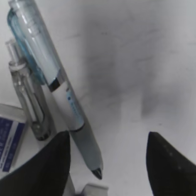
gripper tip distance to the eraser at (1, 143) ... 74 millimetres
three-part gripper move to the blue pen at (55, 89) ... 33 millimetres left, 31 millimetres up, 22 millimetres forward
